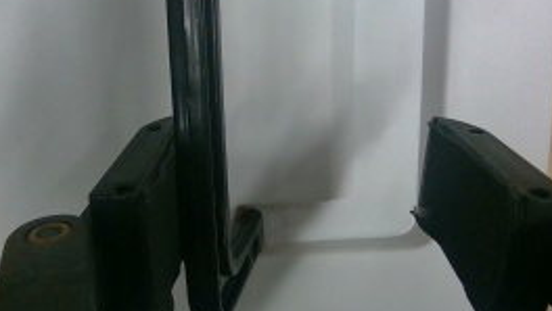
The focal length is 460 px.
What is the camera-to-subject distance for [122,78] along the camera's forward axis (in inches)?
4.78

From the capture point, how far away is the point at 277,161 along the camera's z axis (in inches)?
5.17

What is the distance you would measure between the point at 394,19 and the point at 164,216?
0.084 metres

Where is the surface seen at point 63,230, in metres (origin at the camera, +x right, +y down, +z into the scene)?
(-0.032, 0.011, 0.069)

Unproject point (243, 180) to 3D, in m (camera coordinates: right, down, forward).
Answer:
(-0.009, 0.007, 0.132)

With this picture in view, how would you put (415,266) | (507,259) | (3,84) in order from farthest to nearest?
(415,266)
(3,84)
(507,259)

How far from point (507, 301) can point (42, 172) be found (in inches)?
4.59

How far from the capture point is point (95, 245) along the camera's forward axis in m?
0.069

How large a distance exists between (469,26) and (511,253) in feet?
0.236

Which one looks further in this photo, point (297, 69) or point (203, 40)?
point (297, 69)

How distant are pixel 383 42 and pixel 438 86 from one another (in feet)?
0.065

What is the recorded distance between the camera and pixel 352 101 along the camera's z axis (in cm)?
12.8

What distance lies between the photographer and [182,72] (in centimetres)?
7.7

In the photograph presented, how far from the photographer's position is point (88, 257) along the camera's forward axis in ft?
0.211

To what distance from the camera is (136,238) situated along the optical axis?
69 mm

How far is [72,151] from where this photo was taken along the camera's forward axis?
125 mm

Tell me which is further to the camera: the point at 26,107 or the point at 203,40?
the point at 26,107
